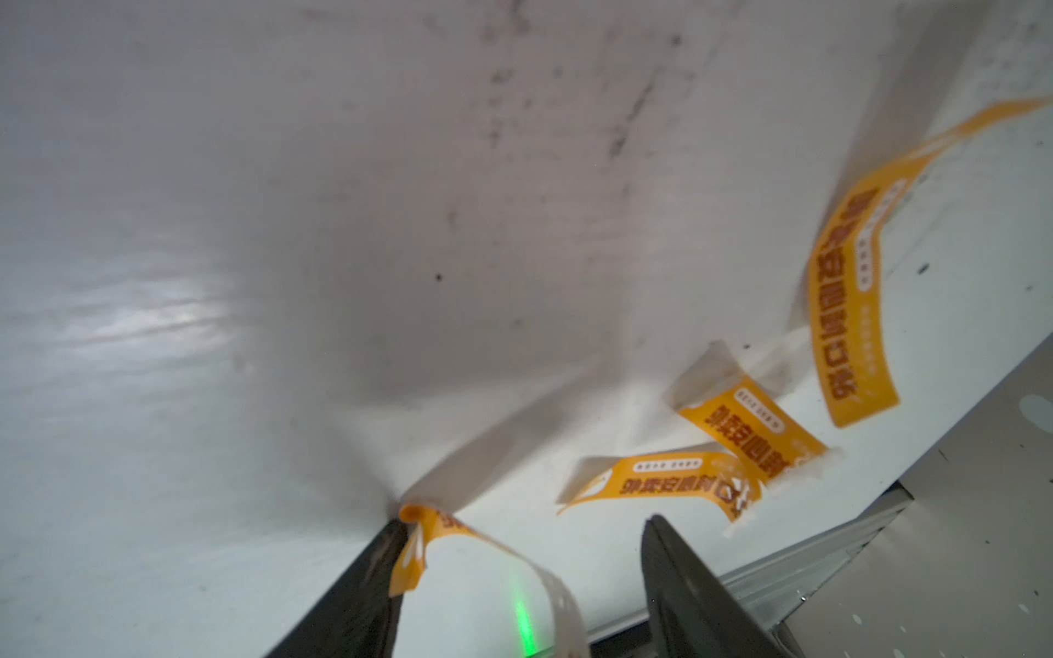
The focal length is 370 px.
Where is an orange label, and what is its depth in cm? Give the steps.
Pixel: (740, 417)
Opposite edges: (733, 452), (776, 404)
Size in pixels = √((776 − 733)² + (452 − 404)²) = 64 px
Real size ≈ 1.9 cm
Depth = focal length × real size / size in pixels = 370 × 1.9 / 64 = 11.0 cm
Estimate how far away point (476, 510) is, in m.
0.10
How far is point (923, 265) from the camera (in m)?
0.10
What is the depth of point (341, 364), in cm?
6.1
